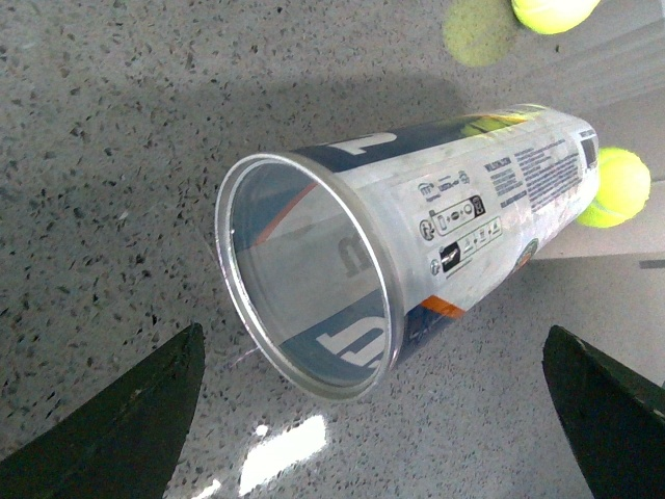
Q: Please report the distance between the lens and the surface at (448, 312).
A: 0.118 m.
Q: Measure the straight-line distance from the surface at (448, 312) to the surface at (194, 423).
A: 0.086 m.
Q: What's the distance from my viewpoint to the surface at (434, 423)?
A: 0.216 m.
Q: For this image, is the surface at (278, 321) less than 0.28 m away from the camera? Reply YES or NO.
A: YES.
Q: Tell me how far into the scene the surface at (473, 239) sits, measured from the camera.
A: 0.122 m.
